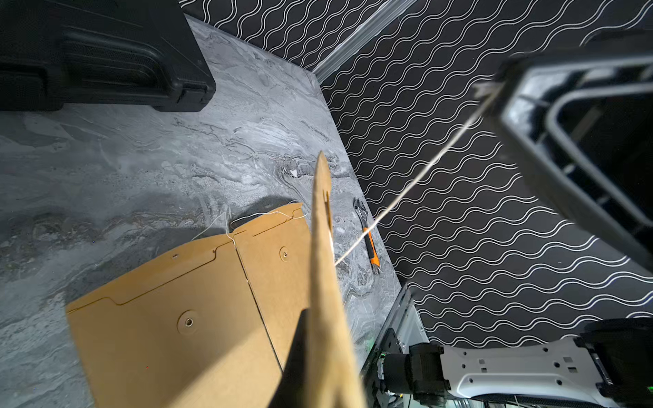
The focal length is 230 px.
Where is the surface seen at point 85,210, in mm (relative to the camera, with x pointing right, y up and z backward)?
(-242, -6, -225)

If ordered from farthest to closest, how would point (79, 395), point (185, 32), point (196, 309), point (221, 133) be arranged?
1. point (221, 133)
2. point (185, 32)
3. point (196, 309)
4. point (79, 395)

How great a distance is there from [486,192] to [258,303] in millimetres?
597

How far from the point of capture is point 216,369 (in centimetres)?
27.5

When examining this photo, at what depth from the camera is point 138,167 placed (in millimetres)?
273

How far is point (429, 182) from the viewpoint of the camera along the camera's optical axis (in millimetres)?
676

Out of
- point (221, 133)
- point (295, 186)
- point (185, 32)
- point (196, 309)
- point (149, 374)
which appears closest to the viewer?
point (149, 374)

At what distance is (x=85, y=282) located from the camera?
0.213 meters

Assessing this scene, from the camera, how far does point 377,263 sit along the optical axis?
0.644 meters

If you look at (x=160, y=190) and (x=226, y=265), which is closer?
(x=160, y=190)

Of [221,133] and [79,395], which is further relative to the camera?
[221,133]

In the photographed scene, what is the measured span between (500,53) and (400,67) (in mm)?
235

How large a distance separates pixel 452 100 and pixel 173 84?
0.634 metres

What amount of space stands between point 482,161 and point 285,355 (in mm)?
608

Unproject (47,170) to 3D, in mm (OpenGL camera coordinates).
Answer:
(-267, 30, -212)

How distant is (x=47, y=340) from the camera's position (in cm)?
18.7

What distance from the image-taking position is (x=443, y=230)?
67.4 centimetres

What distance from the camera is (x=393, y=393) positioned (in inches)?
19.60

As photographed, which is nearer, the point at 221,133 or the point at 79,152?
the point at 79,152

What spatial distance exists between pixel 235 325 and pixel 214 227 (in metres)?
0.126

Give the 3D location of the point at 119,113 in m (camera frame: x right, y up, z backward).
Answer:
(-0.255, 0.104, -0.272)

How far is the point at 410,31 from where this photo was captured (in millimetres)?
645

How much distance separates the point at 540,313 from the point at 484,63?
0.584 metres
